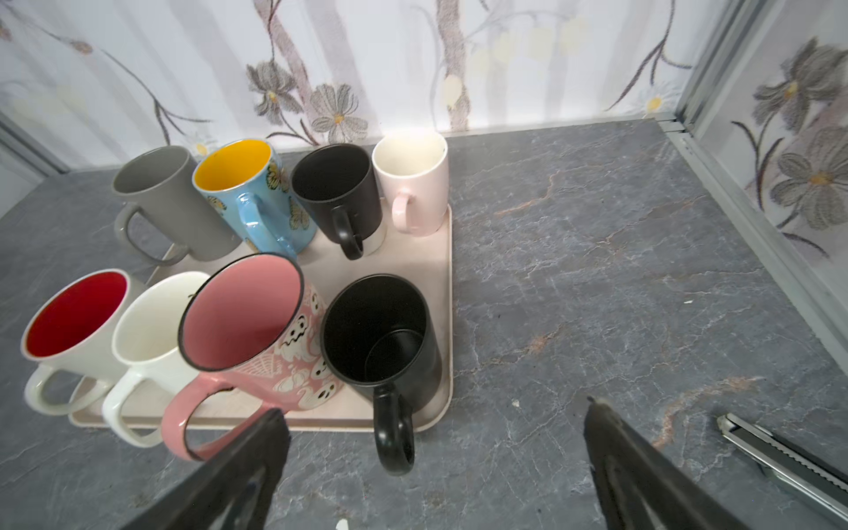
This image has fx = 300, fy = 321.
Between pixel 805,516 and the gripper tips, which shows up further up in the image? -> In the image, the gripper tips appear further up.
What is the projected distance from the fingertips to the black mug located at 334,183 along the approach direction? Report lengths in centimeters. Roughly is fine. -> Looks like 29cm.
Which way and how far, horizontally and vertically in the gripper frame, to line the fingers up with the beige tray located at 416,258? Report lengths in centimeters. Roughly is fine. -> You'd move 2cm to the left and 8cm down.
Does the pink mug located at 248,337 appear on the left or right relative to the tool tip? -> Going by the photo, left.
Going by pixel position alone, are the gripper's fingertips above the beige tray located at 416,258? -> No.
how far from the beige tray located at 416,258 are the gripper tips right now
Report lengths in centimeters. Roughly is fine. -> Around 27cm, I'd say.
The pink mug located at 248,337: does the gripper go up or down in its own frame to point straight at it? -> Shift down.
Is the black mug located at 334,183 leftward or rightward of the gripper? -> Confirmed: left.
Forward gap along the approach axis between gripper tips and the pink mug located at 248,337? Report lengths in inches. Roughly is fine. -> 5in along the approach axis.
